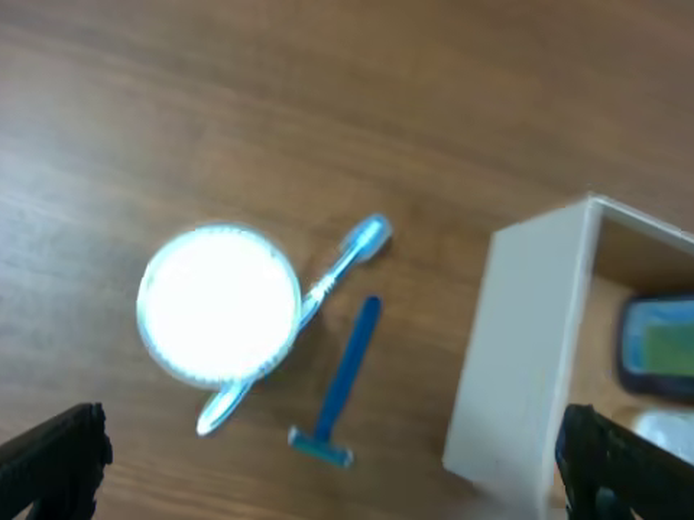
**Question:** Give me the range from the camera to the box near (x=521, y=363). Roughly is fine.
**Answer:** 289 mm

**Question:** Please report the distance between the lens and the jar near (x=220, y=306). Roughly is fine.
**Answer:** 232 mm

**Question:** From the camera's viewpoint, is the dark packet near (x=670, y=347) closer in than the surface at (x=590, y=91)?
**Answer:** yes

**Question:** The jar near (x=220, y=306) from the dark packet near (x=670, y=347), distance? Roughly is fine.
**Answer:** 315 mm

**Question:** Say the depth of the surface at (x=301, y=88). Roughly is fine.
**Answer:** 349 mm

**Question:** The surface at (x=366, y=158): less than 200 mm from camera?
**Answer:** no

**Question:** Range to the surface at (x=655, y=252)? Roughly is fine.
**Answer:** 325 mm

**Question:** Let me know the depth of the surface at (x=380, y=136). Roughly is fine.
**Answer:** 362 mm

